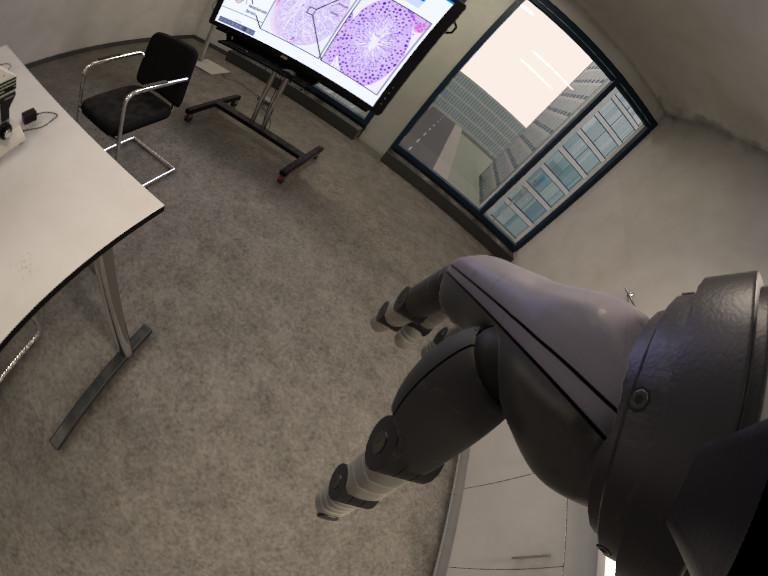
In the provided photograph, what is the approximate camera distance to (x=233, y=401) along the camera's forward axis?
1119 mm

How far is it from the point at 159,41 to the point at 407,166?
9.016ft

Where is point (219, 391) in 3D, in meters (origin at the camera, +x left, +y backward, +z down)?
(0.681, -1.106, 0.428)

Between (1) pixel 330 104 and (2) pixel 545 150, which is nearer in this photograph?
(2) pixel 545 150

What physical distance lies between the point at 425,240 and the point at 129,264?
7.712ft

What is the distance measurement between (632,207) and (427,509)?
2.890 meters

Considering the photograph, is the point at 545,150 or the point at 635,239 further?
the point at 545,150

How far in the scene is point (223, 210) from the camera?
164.3 centimetres

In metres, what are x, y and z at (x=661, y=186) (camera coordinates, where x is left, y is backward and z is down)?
(-2.452, -1.843, -0.897)

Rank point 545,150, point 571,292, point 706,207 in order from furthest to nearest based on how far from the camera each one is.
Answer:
point 545,150, point 706,207, point 571,292

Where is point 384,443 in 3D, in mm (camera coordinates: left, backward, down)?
(0, -90, 50)

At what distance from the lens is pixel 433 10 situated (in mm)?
1303

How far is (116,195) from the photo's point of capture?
1.725ft

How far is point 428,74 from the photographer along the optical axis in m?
2.736

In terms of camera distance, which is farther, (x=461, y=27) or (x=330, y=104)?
(x=330, y=104)

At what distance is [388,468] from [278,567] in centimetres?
129.8

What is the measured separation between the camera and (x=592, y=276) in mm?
2212

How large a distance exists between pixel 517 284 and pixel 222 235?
1765mm

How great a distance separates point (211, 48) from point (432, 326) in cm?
492.3

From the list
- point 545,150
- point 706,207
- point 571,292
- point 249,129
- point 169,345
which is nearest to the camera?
point 571,292

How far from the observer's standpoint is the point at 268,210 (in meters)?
1.866

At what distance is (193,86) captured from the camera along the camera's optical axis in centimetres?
217.1

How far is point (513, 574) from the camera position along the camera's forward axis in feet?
2.409
